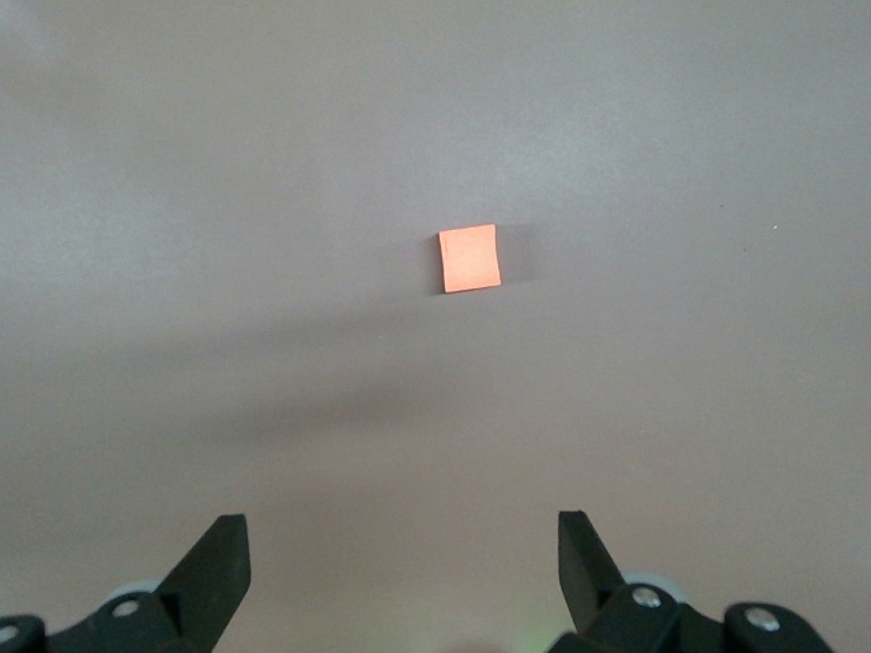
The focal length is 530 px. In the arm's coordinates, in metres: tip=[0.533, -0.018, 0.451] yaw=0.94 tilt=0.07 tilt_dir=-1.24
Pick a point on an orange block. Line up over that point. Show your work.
Orange block: at (470, 261)
Where the gripper would land: (441, 312)
Offset right in the picture ≈ 0.034 m
Offset up in the picture ≈ 0.061 m
Picture right, in the arm's axes = (cos(yaw), sin(yaw)) = (cos(0.94), sin(0.94)) = (0.590, 0.808)
Picture up, in the arm's axes = (-sin(yaw), cos(yaw)) = (-0.808, 0.590)
Move = offset right * picture right + offset up * picture up = 0.034 * (0.590, 0.808) + 0.061 * (-0.808, 0.590) = (-0.029, 0.063) m
Goal = tip + move = (0.533, -0.018) + (-0.029, 0.063) = (0.504, 0.045) m
Length of the move = sqrt((-0.029)^2 + 0.063^2) = 0.069 m
Lined up before the move (within 0.02 m)? 0.069 >= 0.02, so no
